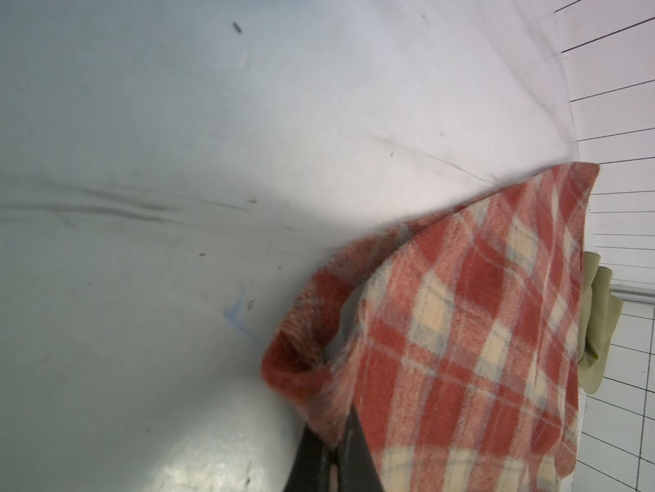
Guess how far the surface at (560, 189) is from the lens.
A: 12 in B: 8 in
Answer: A
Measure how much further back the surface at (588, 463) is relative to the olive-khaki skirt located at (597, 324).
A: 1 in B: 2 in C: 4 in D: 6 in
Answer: D
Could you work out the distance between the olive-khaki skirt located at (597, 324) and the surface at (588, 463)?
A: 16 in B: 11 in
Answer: A
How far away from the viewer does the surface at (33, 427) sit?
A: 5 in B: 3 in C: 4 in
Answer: B
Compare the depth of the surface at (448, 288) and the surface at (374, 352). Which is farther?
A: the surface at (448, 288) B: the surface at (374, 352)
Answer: A
